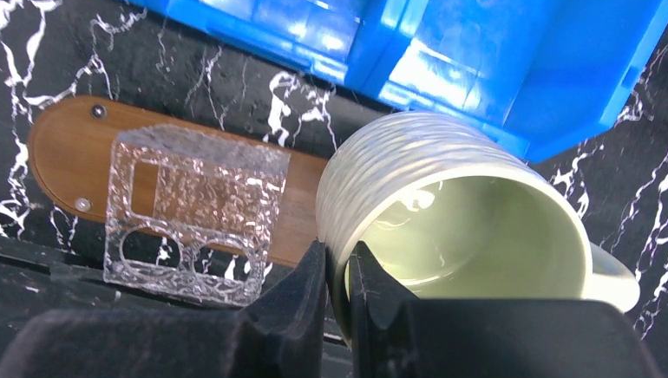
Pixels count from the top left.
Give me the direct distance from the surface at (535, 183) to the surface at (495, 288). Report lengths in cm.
7.2 cm
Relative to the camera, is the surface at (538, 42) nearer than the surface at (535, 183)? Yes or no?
No
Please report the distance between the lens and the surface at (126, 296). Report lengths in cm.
36.6 cm
